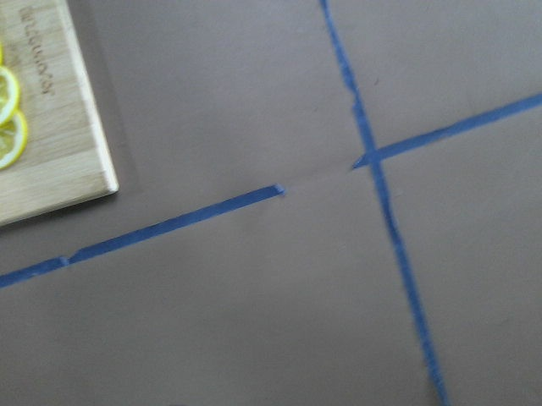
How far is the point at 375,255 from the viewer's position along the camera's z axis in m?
0.350

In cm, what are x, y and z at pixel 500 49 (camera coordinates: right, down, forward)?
(20.6, -13.7, 35.1)

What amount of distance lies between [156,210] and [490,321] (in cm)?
31.9

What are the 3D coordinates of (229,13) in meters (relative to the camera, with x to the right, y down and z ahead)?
(-0.036, -0.161, 0.334)

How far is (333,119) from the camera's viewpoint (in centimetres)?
34.3

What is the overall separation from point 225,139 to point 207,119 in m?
0.023

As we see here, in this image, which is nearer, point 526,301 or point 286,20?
point 286,20

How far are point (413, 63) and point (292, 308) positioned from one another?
0.242m

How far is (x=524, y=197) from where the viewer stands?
0.357 metres

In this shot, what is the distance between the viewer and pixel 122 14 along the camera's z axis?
12.92 inches

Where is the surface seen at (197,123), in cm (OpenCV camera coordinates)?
(-6.4, -6.7, 33.6)

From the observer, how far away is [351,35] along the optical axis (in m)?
0.341

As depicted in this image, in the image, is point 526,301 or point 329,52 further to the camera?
point 526,301

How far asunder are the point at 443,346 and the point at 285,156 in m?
0.225

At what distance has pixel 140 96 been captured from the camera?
0.332 meters

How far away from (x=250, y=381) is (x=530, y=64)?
0.381 meters

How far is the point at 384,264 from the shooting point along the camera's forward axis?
0.351 meters

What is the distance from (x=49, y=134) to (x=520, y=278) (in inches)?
17.14

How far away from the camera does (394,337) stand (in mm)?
354

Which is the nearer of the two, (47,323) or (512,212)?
(47,323)

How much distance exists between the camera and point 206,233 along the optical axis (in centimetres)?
34.0
